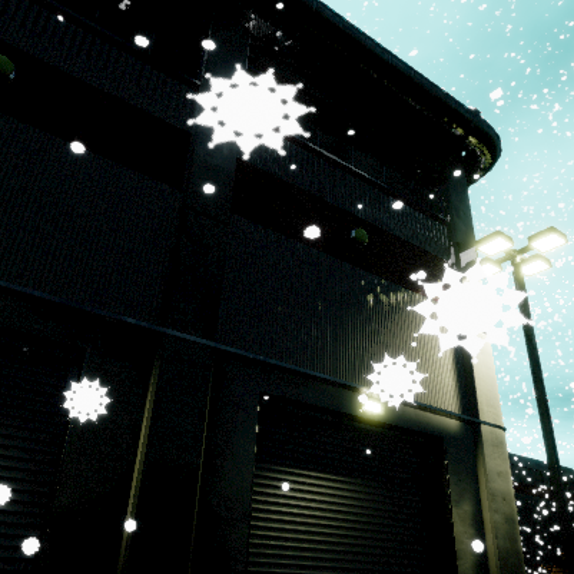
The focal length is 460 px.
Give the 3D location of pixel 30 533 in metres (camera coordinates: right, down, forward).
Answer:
(-3.39, 3.27, 5.49)

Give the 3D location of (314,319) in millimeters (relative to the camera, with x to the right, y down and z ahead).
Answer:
(537, 702, 9562)

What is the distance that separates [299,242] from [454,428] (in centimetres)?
559

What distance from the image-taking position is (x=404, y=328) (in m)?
11.2

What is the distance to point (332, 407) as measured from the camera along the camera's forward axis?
8.95 m

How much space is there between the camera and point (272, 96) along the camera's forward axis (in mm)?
801

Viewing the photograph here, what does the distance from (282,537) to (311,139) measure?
30.2ft

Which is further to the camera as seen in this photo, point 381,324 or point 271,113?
point 381,324

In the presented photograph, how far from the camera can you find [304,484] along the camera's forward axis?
8.28 m

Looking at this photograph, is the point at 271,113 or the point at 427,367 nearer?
the point at 271,113

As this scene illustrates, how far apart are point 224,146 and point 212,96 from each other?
9.31 m

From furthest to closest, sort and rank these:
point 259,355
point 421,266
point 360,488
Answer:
point 421,266 → point 360,488 → point 259,355

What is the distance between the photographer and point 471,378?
38.4ft

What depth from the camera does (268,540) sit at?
7.44 m

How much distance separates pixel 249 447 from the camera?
24.8 feet

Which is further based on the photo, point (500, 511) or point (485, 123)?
point (485, 123)

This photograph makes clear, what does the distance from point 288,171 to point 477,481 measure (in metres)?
8.29

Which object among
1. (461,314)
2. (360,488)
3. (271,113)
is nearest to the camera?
(271,113)

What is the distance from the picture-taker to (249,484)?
7276 mm

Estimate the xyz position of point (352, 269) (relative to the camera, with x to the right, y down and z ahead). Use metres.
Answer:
(1.48, -0.36, 10.89)

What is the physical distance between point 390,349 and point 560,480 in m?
4.82

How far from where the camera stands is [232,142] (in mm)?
9844

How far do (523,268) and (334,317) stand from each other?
7287mm
